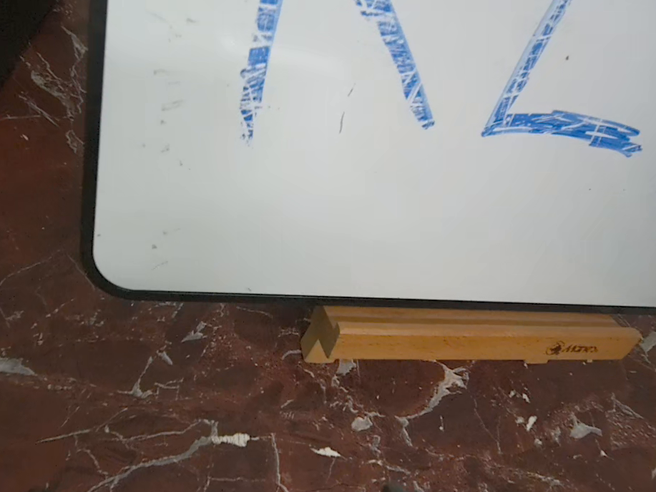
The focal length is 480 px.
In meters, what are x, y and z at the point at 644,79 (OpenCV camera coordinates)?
(0.129, -0.067, 0.242)

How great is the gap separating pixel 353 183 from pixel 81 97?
209 millimetres

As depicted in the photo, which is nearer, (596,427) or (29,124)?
(29,124)

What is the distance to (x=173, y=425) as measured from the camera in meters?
0.239

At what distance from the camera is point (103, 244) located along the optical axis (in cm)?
18.6

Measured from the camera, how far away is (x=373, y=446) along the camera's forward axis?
28.7 centimetres

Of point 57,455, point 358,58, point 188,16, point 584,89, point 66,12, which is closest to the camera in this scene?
point 188,16

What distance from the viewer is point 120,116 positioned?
16.1cm

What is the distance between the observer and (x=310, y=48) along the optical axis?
0.175 metres

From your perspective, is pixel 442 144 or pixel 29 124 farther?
pixel 29 124

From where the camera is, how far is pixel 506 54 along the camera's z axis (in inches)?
8.20

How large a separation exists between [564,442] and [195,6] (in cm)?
32.9

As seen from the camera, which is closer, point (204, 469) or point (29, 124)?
point (204, 469)

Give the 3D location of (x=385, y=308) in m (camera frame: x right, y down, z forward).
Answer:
(0.027, 0.031, 0.270)

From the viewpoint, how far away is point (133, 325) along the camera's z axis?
0.824 ft

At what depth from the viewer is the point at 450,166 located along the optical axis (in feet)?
0.759

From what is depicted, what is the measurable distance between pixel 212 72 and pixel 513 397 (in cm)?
28.0

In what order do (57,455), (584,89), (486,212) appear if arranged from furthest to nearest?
(486,212), (584,89), (57,455)

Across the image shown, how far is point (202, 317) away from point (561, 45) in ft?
0.674

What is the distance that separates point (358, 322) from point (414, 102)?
0.100 m

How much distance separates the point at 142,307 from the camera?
0.258 metres

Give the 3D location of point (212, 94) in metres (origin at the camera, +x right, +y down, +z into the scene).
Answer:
(-0.043, -0.052, 0.170)

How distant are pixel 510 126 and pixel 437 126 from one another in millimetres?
35
